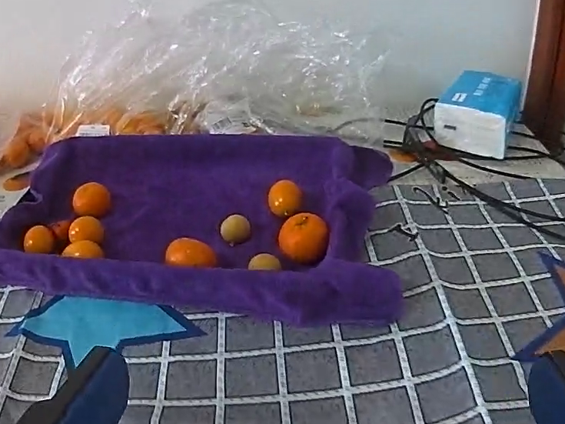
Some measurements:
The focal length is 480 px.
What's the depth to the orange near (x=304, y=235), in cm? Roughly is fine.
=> Approx. 38 cm.
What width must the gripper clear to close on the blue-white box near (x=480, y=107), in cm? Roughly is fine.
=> Approx. 9 cm.
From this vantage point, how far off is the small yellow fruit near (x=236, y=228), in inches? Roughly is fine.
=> Approx. 16 in.
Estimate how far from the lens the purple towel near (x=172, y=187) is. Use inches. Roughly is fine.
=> Approx. 19 in.
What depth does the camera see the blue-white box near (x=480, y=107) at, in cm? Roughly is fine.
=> Approx. 52 cm.
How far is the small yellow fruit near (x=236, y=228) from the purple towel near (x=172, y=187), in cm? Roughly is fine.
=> Approx. 12 cm.
